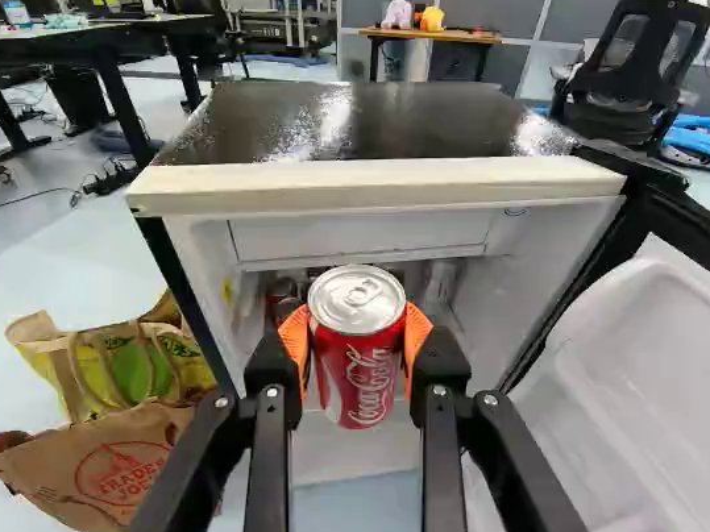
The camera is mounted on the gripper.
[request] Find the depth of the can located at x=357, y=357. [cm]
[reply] ~17.5cm
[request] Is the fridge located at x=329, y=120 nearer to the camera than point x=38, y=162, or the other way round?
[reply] the fridge located at x=329, y=120
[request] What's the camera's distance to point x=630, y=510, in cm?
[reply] ~27.3cm
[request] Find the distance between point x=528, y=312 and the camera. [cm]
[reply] ~42.7cm
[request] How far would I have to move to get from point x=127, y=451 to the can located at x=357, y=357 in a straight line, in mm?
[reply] ~688mm
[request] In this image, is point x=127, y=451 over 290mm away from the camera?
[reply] yes
